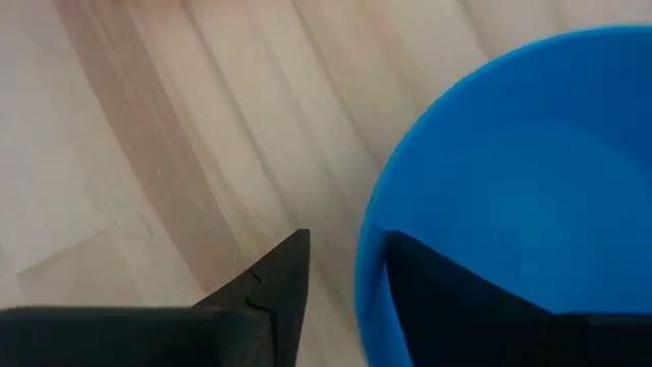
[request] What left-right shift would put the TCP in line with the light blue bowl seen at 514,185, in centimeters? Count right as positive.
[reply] 5.8
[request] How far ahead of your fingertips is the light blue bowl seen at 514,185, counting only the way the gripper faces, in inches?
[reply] 0.6
